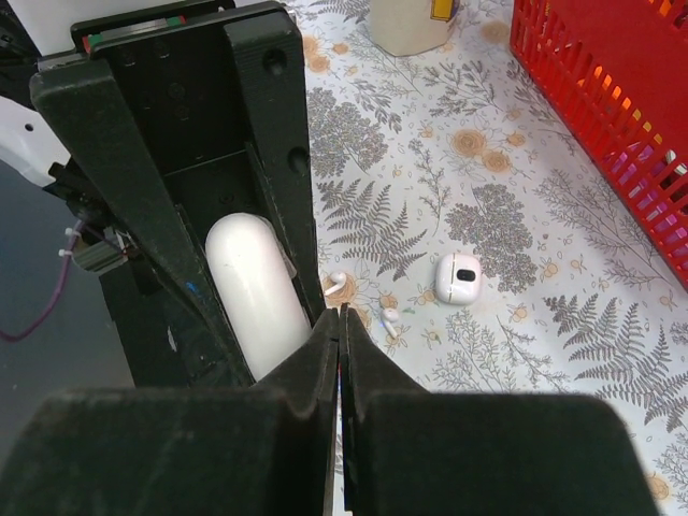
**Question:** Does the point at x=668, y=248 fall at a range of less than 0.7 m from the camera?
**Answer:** Yes.

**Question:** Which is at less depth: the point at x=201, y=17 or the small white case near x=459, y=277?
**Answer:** The point at x=201, y=17.

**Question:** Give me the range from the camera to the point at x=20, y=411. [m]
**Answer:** 0.467 m.

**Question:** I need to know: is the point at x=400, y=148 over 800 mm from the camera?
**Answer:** No.

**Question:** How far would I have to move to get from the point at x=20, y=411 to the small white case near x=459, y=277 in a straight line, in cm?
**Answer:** 50.3 cm.

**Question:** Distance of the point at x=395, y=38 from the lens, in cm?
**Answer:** 54.5 cm.

